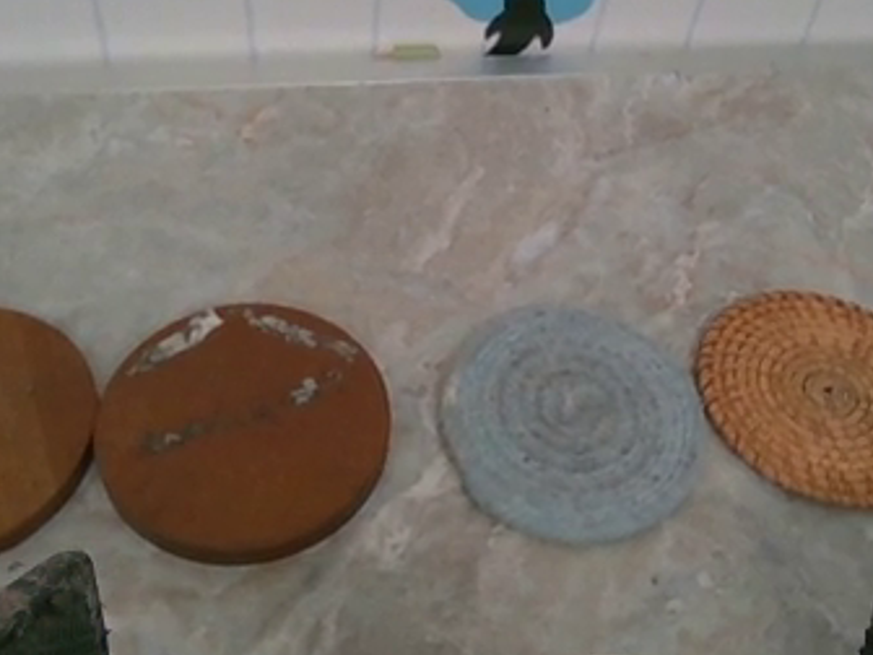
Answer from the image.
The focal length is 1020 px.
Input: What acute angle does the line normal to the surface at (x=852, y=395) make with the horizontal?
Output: ~90°
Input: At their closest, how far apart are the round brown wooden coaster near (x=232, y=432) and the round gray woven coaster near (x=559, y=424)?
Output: ~2 centimetres
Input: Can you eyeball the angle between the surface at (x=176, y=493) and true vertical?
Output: ~89°
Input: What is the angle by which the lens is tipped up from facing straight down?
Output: ~39°
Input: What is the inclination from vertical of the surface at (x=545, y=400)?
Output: ~89°
